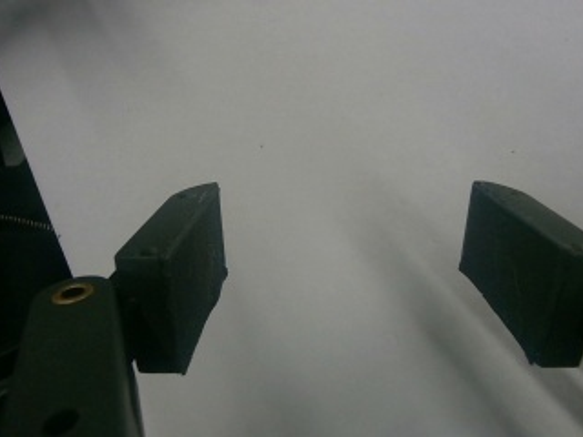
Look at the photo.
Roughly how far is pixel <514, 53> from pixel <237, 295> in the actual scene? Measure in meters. Around 0.162 meters.
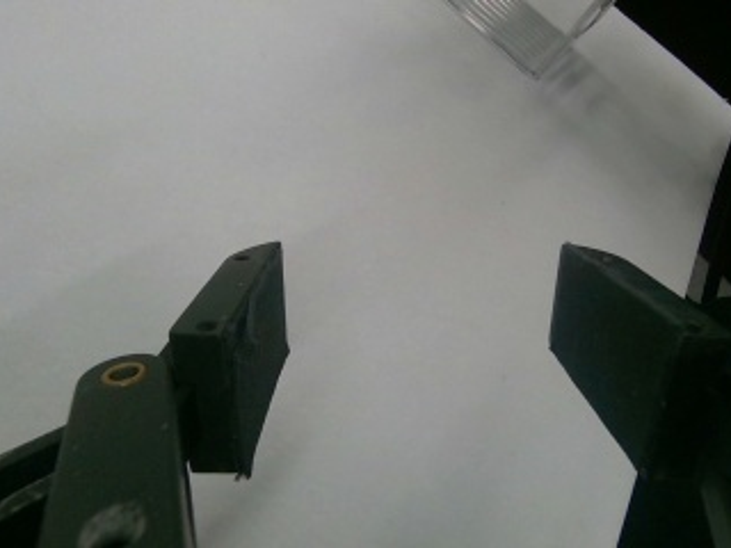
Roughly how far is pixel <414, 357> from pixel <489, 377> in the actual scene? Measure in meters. Around 0.034 meters.
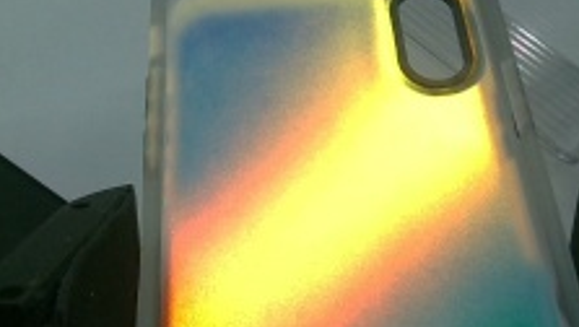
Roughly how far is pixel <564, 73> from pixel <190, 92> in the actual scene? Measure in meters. Around 0.295 meters.
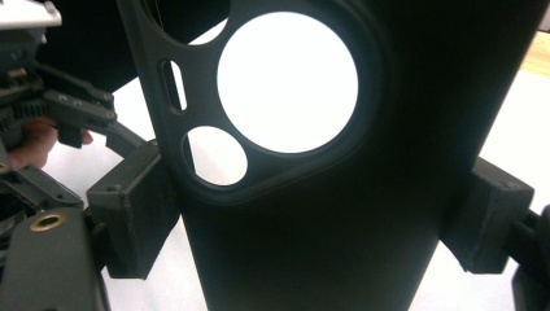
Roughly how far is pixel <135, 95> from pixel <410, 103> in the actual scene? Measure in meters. Around 0.473 meters.
